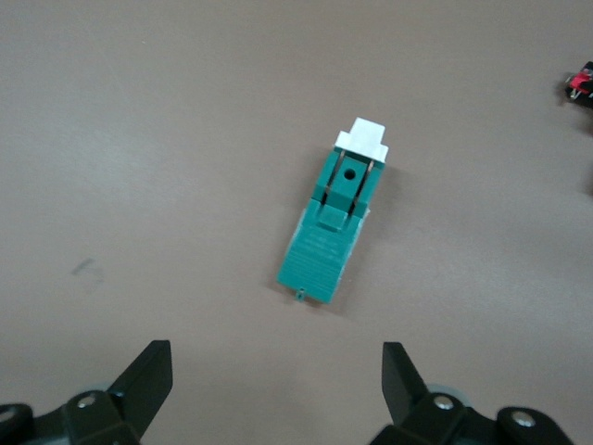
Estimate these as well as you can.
> How far does pixel (253,133) lie from the point of view of this shot? Tell me briefly.
It's 32.0 cm away.
> Estimate depth: pixel (384,222). Tell me briefly.
Depth: 29.9 cm.
> Depth estimate for pixel (342,154), please. Tell me briefly.
Close to 26.8 cm.
> Report the depth value at pixel (182,382). Tell me briefly.
The camera is 27.4 cm from pixel (182,382).
> Pixel (253,133) to pixel (447,401), how far? Tell me briefly.
That's roughly 26.8 cm.
